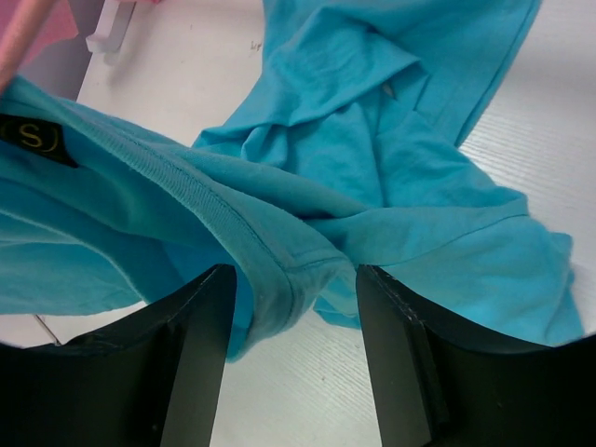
range to pixel (327, 258):
16.8 cm
range to pixel (578, 107):
22.3 cm
range to pixel (423, 324):
8.2 cm
range to pixel (554, 21):
23.5 cm
range to pixel (416, 164):
25.6 cm
range to pixel (255, 320):
12.6 cm
